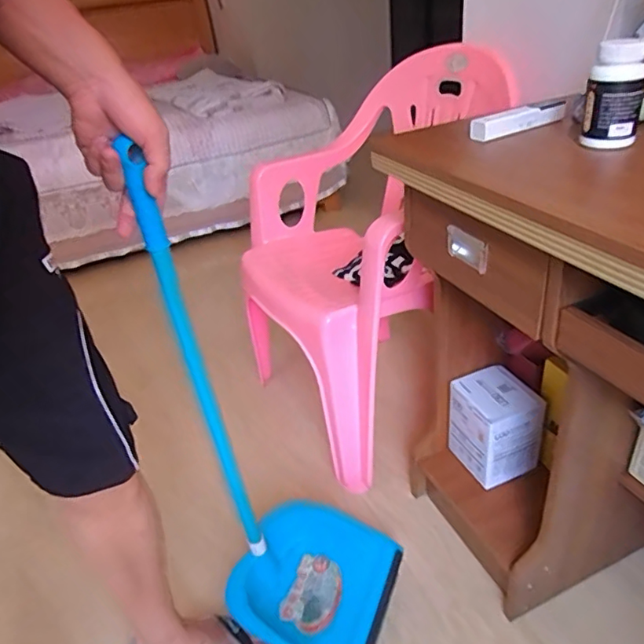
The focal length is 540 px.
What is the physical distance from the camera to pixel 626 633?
2.866 ft

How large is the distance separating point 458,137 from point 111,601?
102.3 cm

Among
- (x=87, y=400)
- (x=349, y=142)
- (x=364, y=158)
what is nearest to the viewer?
(x=87, y=400)

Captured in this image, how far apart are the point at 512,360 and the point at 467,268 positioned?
35.4cm

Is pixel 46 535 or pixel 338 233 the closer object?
pixel 46 535

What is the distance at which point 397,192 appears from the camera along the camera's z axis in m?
1.225

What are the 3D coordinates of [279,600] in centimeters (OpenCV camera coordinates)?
(-7.1, 46.8, 91.0)

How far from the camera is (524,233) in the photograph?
0.548 metres

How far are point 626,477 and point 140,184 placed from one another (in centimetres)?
78.9

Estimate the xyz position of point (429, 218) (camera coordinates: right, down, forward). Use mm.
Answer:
(151, -145, 762)

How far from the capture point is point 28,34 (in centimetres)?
45.9

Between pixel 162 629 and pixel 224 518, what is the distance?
13.68 inches

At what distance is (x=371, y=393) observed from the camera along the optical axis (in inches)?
43.43

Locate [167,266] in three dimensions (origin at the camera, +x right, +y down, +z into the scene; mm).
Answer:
(-165, -59, 577)

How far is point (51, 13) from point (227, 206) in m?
1.889

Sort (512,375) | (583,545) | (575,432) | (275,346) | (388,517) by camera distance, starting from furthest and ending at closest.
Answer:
(275,346), (388,517), (512,375), (583,545), (575,432)

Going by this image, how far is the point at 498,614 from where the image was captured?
0.920 metres

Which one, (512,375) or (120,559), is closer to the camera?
(120,559)

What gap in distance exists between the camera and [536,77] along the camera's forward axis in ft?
3.493

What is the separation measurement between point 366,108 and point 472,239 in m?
0.798

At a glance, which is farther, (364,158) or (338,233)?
(364,158)

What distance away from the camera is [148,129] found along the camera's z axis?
50.1cm

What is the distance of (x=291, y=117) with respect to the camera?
2.399 meters
